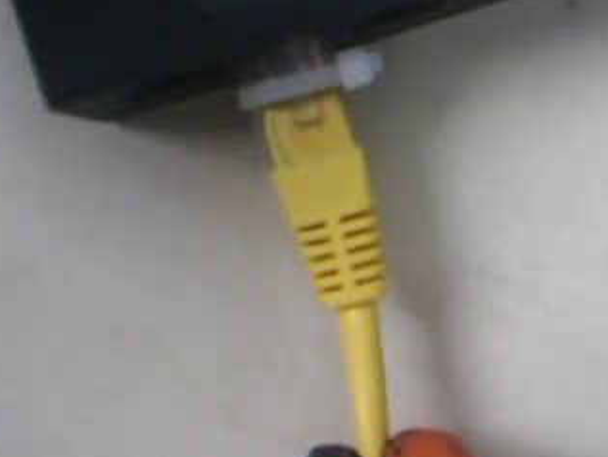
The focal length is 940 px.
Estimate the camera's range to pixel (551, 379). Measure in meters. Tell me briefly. Estimated at 0.132 m.
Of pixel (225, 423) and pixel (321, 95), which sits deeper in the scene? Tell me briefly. I think pixel (225, 423).
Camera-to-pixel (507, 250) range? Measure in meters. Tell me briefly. The depth is 0.131 m.
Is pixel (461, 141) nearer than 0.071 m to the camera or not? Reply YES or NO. NO
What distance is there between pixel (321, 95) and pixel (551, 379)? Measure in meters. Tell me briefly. 0.055 m or so.
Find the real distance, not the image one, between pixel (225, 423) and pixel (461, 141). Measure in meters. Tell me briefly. Straight line: 0.052 m.
